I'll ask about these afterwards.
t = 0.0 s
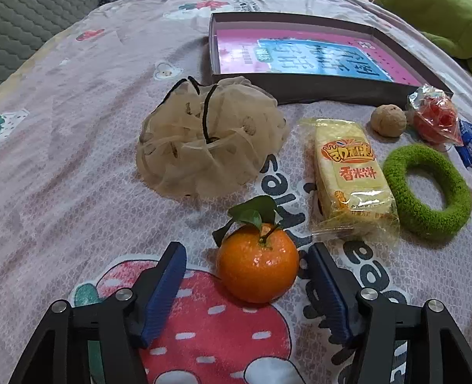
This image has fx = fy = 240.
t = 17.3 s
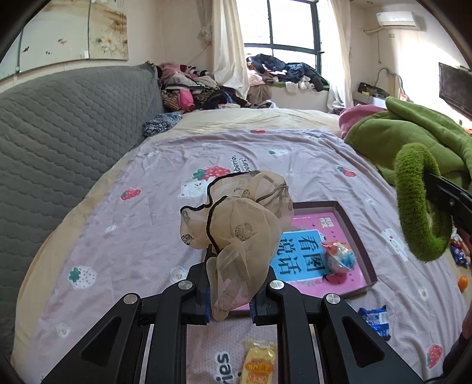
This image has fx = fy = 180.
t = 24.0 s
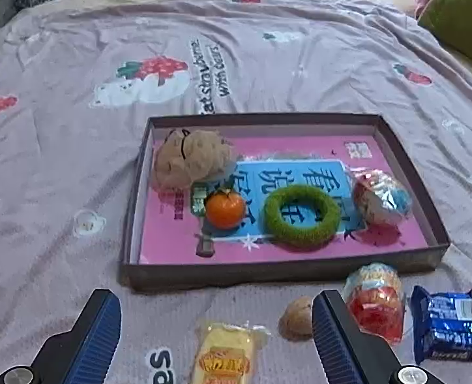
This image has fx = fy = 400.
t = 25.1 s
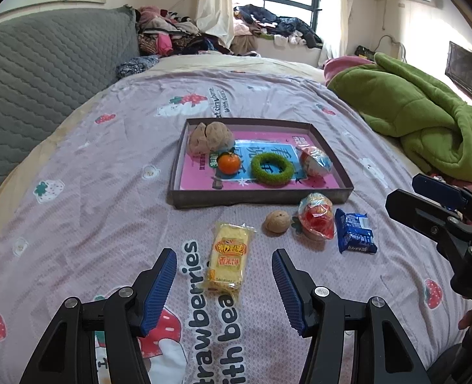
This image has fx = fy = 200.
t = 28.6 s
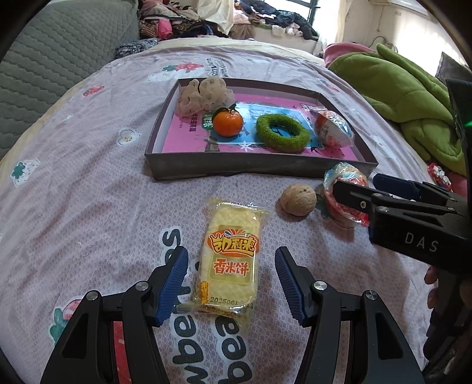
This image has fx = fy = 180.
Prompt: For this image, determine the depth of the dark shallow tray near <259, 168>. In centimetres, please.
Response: 18.9 centimetres

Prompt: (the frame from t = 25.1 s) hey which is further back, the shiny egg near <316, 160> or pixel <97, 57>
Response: pixel <97, 57>

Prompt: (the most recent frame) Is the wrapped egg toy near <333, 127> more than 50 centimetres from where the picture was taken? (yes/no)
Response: no

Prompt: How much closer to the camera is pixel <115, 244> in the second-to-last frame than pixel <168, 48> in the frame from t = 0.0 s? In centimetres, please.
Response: 4.7 centimetres

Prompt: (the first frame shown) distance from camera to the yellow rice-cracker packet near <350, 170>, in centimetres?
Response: 12.5 centimetres

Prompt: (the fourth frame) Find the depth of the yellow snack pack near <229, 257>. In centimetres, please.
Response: 21.2 centimetres

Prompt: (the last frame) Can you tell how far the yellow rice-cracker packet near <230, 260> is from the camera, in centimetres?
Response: 11.6 centimetres

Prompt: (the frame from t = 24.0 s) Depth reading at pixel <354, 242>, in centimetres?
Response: 37.9 centimetres

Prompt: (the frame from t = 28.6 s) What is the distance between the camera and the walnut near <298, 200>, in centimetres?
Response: 15.0 centimetres

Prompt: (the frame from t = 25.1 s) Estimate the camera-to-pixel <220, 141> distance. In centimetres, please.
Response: 35.4 centimetres

